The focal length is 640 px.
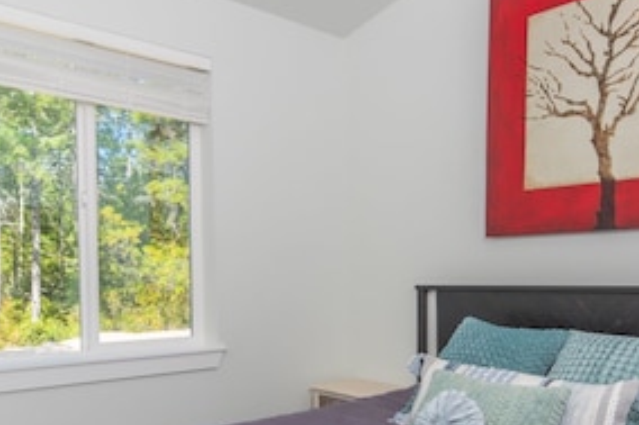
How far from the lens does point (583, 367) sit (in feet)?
6.43

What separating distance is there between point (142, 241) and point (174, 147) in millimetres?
476

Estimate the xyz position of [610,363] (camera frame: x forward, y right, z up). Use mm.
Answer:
(1926, 910, -473)

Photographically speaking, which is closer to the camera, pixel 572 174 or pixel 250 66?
pixel 572 174

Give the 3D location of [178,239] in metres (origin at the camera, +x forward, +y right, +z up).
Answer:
(3.09, -0.66, -0.14)

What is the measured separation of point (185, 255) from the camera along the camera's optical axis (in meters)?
3.11

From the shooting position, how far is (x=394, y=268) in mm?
3301

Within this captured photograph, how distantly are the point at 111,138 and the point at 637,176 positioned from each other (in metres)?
2.16

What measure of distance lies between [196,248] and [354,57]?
1378mm

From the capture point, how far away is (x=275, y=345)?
3.24 meters

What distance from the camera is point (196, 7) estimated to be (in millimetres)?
3100

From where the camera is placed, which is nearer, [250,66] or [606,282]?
[606,282]

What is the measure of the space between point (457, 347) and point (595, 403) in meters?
0.76

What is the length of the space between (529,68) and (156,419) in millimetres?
2209

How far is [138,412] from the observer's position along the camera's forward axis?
2754 millimetres

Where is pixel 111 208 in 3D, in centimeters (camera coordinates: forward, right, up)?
(288, -91, 0)

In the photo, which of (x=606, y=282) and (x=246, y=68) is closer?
(x=606, y=282)

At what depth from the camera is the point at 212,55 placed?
3.13m

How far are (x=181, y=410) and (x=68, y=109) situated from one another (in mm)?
1389

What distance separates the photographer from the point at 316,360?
134 inches

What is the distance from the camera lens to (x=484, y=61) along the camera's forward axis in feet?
9.81
